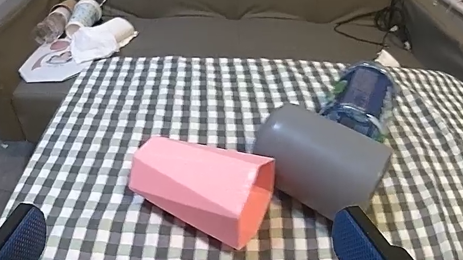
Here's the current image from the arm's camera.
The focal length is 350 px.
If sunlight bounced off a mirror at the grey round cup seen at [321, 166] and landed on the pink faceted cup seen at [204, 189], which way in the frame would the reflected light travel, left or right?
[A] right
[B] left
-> B
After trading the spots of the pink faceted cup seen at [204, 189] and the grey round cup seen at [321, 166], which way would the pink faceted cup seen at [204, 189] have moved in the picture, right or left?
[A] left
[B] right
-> B
